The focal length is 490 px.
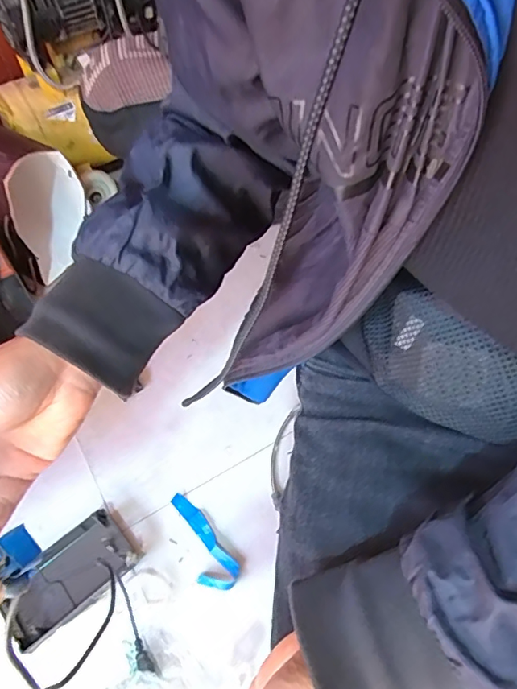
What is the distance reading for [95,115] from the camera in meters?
0.871

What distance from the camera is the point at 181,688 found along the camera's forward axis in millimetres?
643

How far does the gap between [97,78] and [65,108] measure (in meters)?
0.206

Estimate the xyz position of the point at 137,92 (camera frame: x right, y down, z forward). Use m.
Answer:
(-0.212, -0.442, 0.858)

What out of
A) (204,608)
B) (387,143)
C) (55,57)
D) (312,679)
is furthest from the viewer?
(55,57)

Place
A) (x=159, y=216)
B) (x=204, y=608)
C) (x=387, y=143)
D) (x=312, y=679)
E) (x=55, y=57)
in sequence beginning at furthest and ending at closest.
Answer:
(x=55, y=57), (x=204, y=608), (x=159, y=216), (x=312, y=679), (x=387, y=143)

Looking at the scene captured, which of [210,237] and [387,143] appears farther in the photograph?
[210,237]

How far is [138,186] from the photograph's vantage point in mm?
360

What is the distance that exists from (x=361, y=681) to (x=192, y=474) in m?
0.580

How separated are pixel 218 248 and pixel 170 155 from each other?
0.233 ft

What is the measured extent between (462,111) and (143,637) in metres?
0.720

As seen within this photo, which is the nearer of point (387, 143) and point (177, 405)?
point (387, 143)

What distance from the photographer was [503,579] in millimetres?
246

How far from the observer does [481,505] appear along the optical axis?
0.286 meters

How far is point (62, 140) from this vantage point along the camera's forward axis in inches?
40.43

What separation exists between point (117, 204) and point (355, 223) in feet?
0.543

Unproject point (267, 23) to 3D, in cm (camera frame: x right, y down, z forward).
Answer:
(0.4, -13.7, 20.9)

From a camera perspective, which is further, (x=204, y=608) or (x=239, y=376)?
(x=204, y=608)

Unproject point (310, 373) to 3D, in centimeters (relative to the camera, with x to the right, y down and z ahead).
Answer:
(4.6, 2.6, 43.3)

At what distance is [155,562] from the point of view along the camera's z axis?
72.8 centimetres

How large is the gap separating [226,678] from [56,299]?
1.925ft

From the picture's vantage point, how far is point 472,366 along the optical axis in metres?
0.307

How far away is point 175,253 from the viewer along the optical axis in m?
0.331
